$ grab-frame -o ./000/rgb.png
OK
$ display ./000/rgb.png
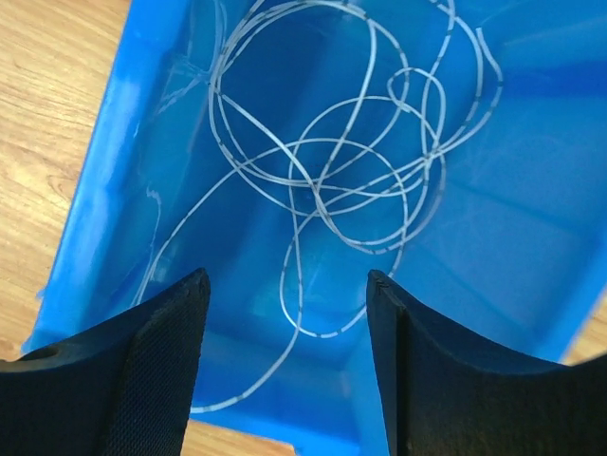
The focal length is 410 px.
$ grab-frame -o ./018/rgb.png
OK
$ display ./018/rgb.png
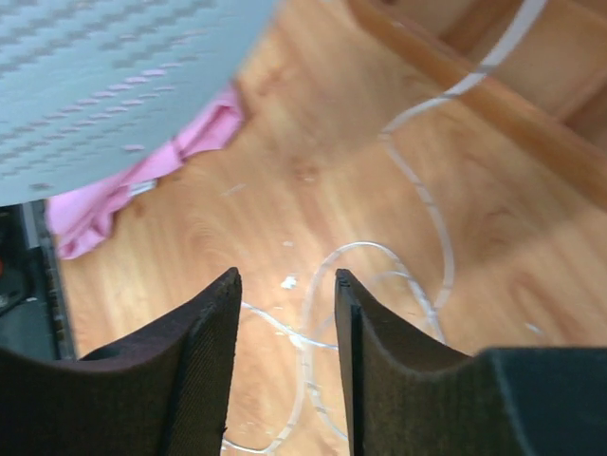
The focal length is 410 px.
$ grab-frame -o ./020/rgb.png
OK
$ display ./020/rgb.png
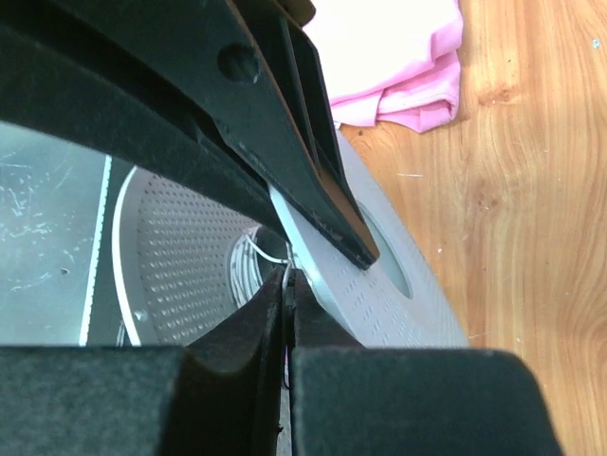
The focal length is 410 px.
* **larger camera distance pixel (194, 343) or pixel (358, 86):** pixel (358, 86)
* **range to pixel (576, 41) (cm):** 32.7
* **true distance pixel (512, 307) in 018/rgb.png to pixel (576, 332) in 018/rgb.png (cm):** 3.4
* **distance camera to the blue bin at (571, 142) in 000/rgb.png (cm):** 14.4
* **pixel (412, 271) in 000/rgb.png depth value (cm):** 21.6
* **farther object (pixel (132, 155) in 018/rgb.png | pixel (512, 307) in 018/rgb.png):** pixel (512, 307) in 018/rgb.png
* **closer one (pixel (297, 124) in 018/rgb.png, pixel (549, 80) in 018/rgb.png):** pixel (549, 80) in 018/rgb.png
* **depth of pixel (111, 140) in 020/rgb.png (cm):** 8.8
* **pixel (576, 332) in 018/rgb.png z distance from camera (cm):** 22.2
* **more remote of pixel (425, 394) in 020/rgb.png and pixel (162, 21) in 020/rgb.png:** pixel (162, 21) in 020/rgb.png
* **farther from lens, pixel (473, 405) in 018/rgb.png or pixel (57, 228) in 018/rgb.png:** pixel (57, 228) in 018/rgb.png
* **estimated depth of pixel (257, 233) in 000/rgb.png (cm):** 22.0
